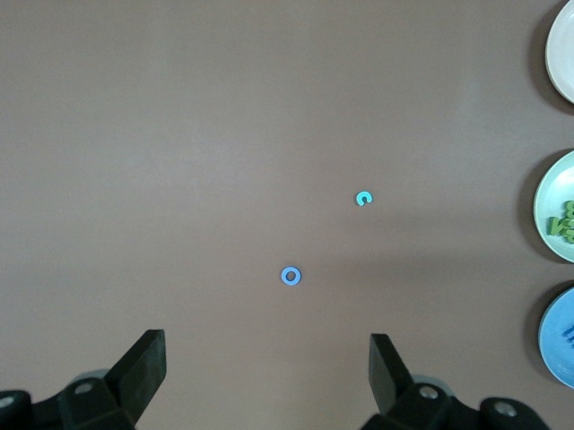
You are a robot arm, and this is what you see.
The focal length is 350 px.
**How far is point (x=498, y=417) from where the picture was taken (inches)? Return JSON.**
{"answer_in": 3.6}

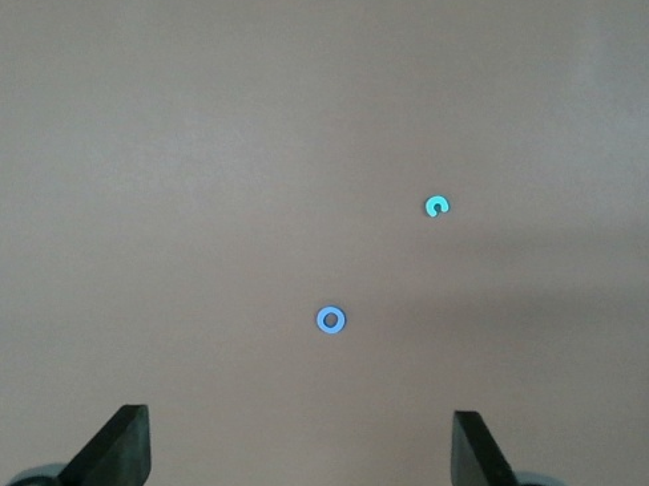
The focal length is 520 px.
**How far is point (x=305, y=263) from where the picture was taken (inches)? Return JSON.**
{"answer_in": 24.3}

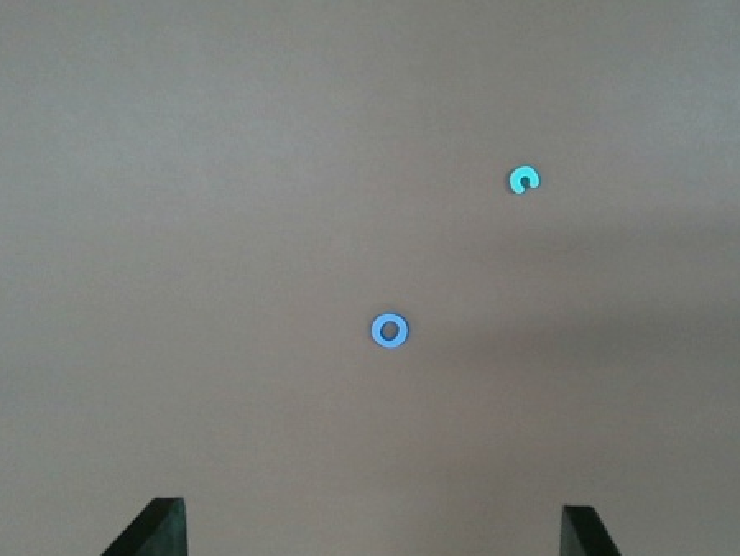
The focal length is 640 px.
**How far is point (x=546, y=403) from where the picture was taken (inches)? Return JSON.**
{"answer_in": 23.7}

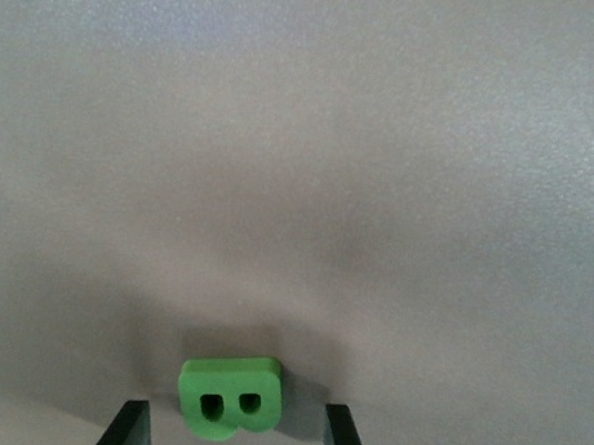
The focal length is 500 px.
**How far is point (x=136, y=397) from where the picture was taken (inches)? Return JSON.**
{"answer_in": 6.1}

